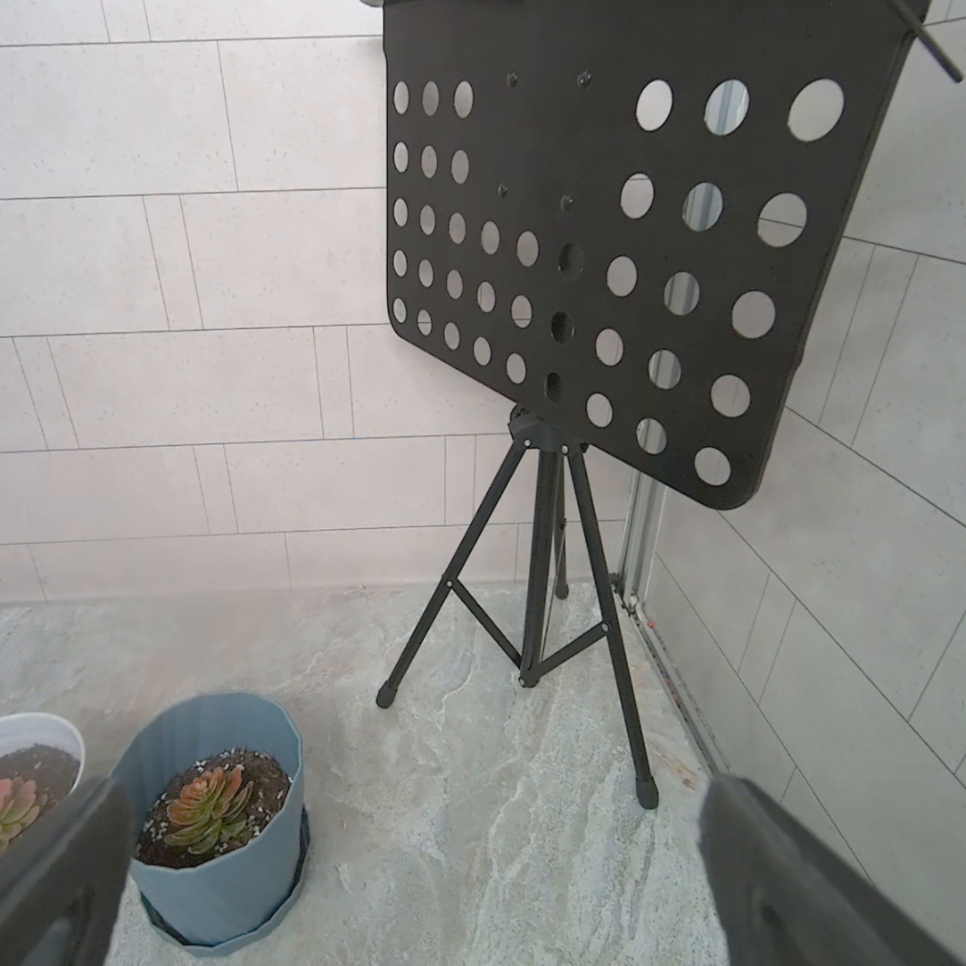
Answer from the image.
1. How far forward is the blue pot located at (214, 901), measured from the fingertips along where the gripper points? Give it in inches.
7.0 inches.
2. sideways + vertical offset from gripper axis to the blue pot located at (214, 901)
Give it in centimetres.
13.7 centimetres to the left, then 34.3 centimetres down.
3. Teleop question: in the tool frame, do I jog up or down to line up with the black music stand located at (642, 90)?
Up.
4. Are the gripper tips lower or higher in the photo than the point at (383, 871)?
Higher.
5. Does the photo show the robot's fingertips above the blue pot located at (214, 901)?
Yes.
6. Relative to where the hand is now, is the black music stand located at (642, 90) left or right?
Right.
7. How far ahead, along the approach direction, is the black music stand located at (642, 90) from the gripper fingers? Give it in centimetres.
32.7 centimetres.
